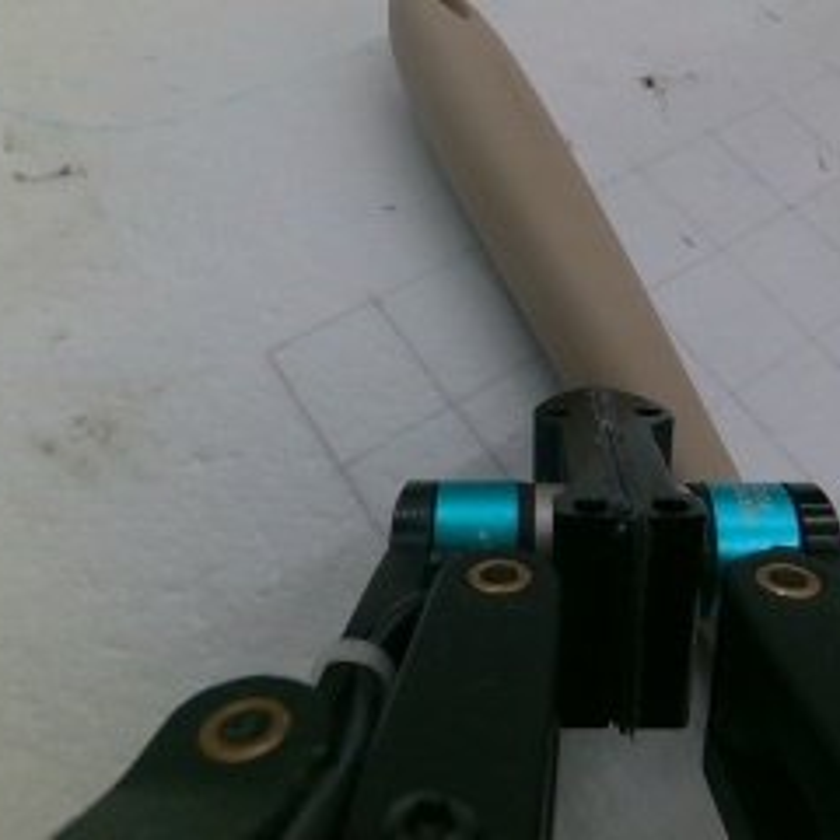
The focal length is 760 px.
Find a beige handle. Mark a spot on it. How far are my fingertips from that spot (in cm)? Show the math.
Where the fingertips would meet: pixel (586, 470), depth ≈ 11.4 cm
Beige handle: pixel (509, 166), depth ≈ 11.5 cm
Ahead = object depth - fingertip depth = 11.5 - 11.4 = 0.1 cm
Right of the fingertips ≈ -1.2 cm
Down from the fingertips ≈ -4.6 cm
Straight-line distance = √(ahead² + right² + down²) = √(0.1² + (-1.2)² + (-4.6)²) = 4.8 cm
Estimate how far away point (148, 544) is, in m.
0.10
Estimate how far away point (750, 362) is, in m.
0.13
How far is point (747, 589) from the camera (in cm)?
6.7
